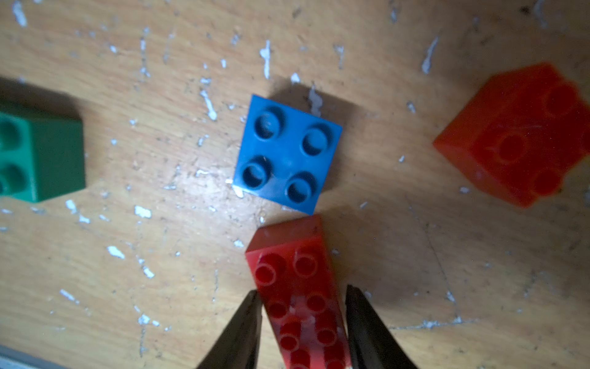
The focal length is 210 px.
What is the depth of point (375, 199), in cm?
9.2
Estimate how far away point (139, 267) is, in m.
0.11
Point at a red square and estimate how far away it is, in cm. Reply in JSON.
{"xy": [517, 134], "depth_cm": 6.2}
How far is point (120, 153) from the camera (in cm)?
9.5
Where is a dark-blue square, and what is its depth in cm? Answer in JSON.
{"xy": [287, 153], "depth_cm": 7.3}
